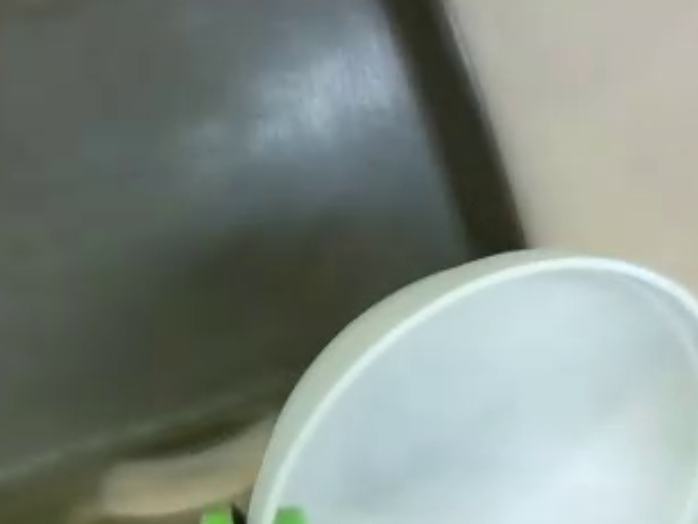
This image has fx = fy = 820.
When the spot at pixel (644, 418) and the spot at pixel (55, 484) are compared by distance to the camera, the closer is the spot at pixel (644, 418).
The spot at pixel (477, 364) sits 154 millimeters from the camera.
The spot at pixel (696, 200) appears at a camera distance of 318 millimeters.
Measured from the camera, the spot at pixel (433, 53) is 287 millimeters away.
